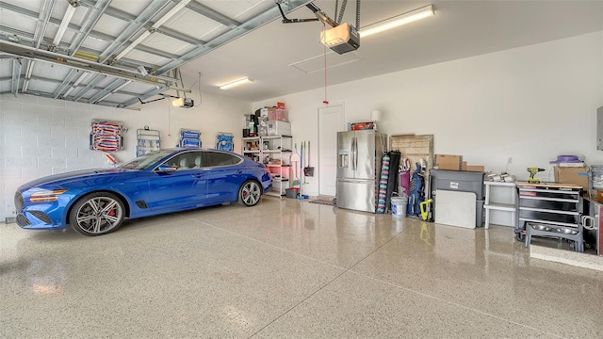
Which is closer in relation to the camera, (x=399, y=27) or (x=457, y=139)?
(x=399, y=27)

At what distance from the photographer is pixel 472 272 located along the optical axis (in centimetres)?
239

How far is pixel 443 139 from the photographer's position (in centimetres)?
467

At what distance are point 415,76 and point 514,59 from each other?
1.51 metres

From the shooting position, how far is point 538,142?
386cm

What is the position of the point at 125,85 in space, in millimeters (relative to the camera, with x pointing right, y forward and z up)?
(-2935, 4129, 1408)

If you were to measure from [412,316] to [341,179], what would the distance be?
376cm

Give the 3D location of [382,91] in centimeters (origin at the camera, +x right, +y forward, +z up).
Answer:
(177, 537, 169)

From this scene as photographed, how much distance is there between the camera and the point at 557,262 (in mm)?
2621

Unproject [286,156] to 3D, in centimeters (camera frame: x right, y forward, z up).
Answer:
(-43, 733, 38)

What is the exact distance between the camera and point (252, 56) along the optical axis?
429 centimetres

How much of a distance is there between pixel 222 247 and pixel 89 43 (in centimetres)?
290

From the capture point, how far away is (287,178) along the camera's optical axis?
7094 mm

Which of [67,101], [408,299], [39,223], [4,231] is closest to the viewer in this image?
[408,299]

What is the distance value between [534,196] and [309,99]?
496cm

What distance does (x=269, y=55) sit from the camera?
4.22 metres

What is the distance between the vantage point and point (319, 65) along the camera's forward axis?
4.82m

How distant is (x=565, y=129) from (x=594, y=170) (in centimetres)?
77

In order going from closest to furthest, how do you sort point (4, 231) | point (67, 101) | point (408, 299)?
point (408, 299) → point (4, 231) → point (67, 101)

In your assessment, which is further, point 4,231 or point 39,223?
point 4,231

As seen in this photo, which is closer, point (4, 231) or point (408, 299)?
point (408, 299)

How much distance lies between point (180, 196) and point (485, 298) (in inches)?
169

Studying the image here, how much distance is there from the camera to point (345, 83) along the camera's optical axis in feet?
19.5
